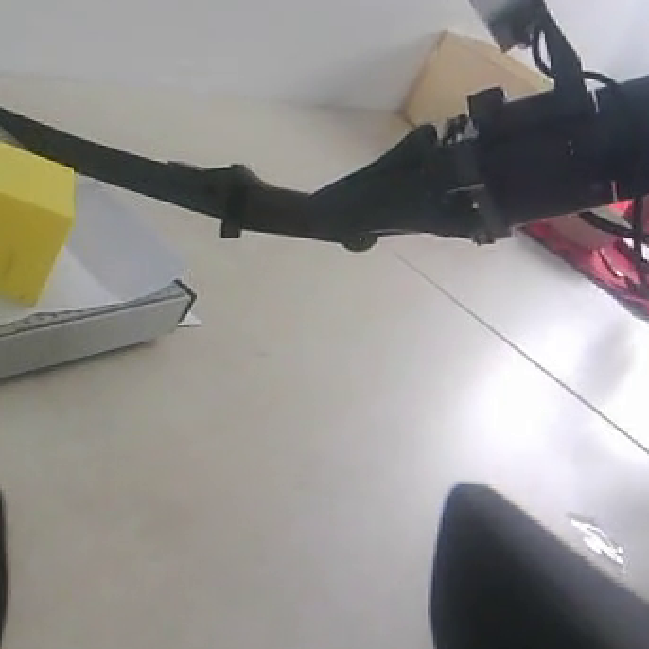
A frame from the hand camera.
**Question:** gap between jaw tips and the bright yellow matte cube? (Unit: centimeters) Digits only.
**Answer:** 37.3

